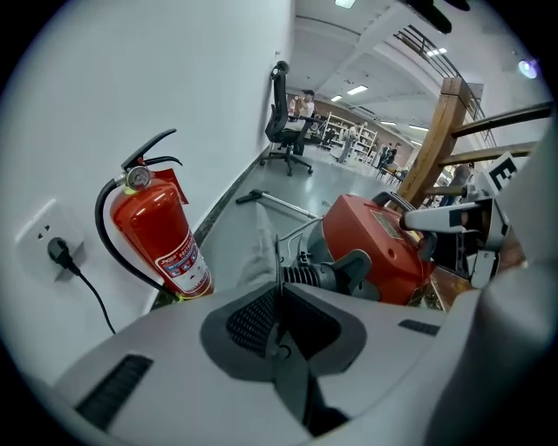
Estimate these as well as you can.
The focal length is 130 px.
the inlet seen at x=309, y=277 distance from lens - 13.6 cm
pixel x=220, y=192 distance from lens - 69.1 cm
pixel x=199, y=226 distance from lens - 51.8 cm
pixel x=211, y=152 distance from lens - 49.0 cm
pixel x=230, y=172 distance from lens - 77.6 cm
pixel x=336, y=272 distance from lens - 13.8 cm
